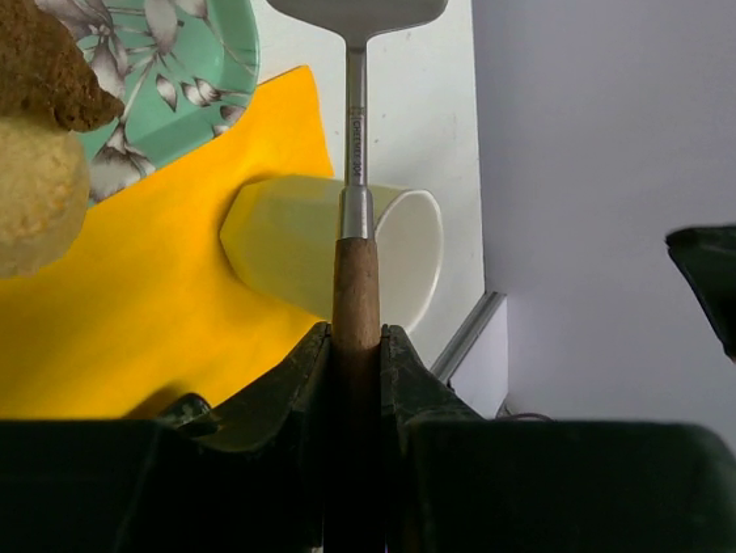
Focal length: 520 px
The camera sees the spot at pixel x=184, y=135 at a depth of 26 cm.
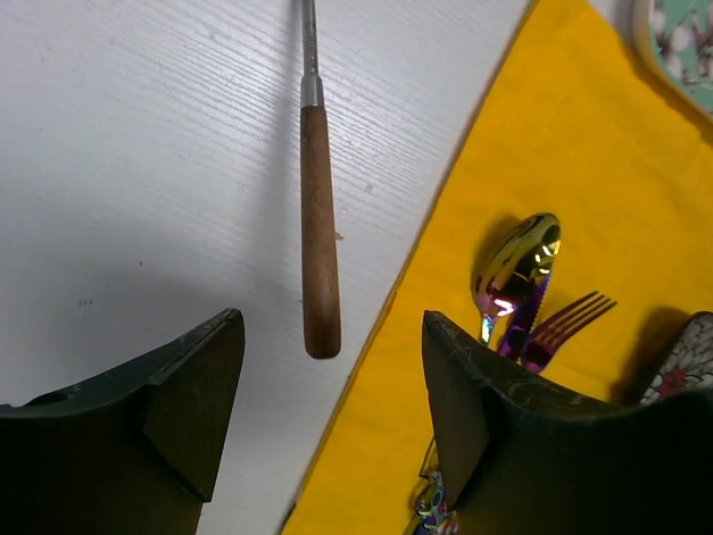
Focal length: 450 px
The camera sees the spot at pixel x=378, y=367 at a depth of 25 cm.
